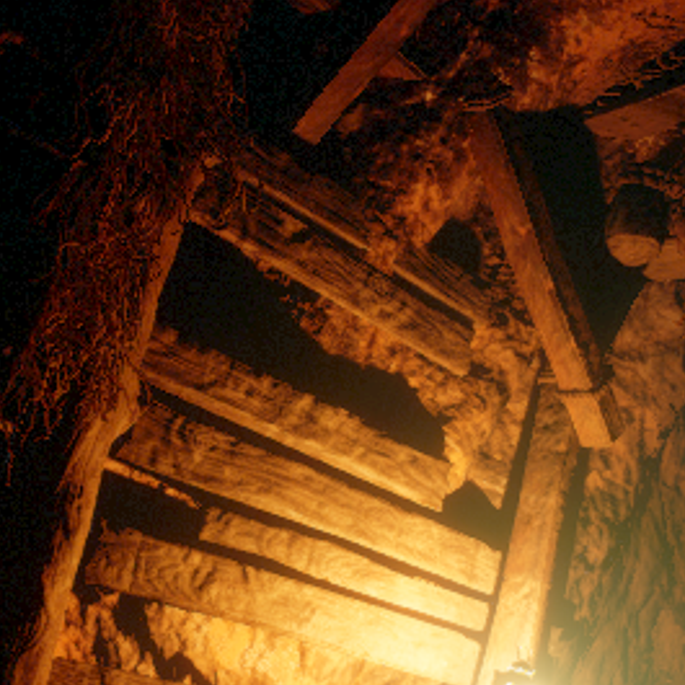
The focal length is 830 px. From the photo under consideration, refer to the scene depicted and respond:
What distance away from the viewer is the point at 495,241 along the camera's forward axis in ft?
15.5

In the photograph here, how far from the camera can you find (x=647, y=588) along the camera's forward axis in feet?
20.3

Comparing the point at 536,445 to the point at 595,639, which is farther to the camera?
the point at 595,639

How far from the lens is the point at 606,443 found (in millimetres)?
4516

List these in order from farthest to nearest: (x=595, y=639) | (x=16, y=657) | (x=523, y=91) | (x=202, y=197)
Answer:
(x=595, y=639), (x=523, y=91), (x=202, y=197), (x=16, y=657)

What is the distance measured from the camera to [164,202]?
2849mm

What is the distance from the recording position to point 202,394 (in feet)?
10.8

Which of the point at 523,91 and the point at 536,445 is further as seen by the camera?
the point at 536,445

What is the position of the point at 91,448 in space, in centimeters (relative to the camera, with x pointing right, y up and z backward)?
(-83, -35, -260)

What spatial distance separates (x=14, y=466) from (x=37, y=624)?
517 millimetres

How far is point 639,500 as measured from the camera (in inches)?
232

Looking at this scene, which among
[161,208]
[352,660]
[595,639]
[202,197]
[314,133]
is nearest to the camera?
[161,208]

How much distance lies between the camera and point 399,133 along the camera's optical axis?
160 inches

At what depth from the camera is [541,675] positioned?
5235 mm

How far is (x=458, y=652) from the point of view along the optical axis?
4.24 meters

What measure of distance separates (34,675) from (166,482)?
51.7 inches

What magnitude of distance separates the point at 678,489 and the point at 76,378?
5.15 m

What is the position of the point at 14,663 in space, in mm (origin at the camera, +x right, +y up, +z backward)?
(-998, -977, -2300)

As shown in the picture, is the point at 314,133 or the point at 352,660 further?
the point at 352,660

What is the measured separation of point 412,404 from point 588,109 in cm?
171

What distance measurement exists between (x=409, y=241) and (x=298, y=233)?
0.68 metres

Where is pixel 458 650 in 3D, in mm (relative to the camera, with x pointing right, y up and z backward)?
(556, -1559, -4245)

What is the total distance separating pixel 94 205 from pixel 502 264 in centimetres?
265
